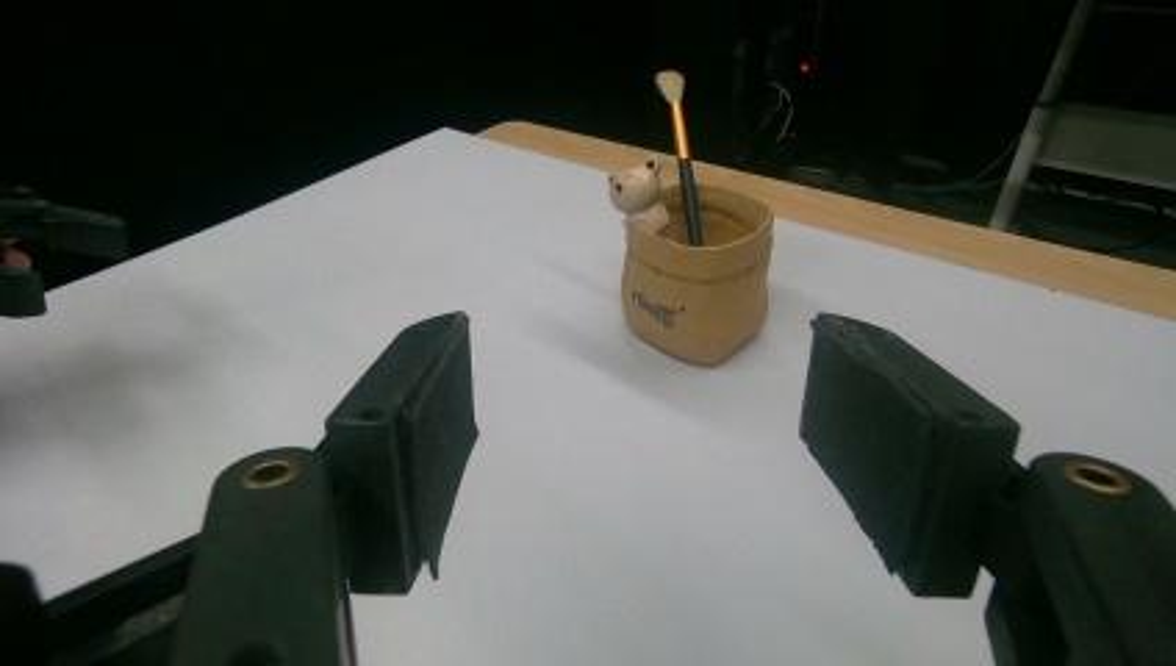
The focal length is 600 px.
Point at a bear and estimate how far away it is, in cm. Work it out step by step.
Position in the image: (633, 184)
Edge pixels: (614, 202), (657, 194)
Apparent size = sqrt((657 - 614)^2 + (202 - 194)^2) = 44 px
True size: about 2.3 cm
Distance = focal length * true size / apparent size = 600 * 2.3 / 44 = 31.4 cm
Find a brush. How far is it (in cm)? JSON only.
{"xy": [672, 84], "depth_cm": 34.4}
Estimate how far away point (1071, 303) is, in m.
0.34
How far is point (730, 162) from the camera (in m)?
1.81
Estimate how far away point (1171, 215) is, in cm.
159.8
